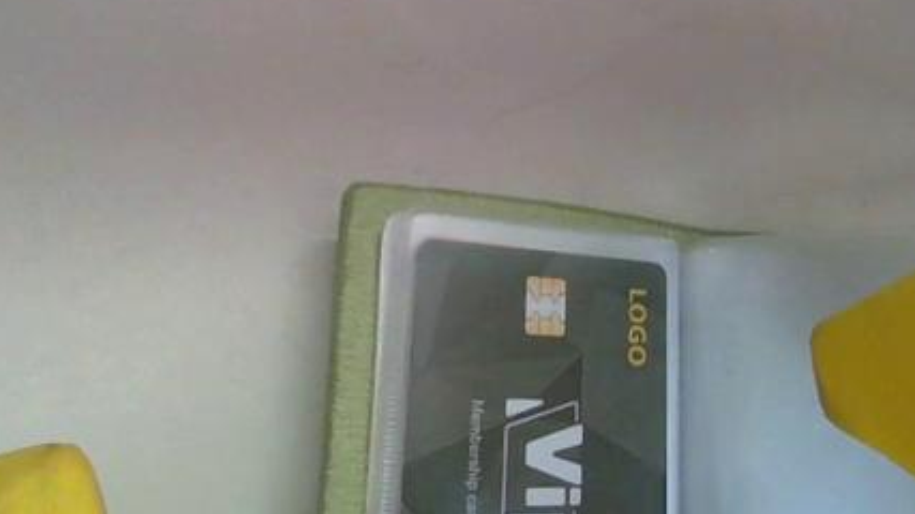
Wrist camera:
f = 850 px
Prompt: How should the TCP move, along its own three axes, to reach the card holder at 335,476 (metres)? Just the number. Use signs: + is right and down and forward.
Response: (-0.032, 0.041, 0.041)

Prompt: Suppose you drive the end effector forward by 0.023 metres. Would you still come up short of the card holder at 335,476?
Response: yes

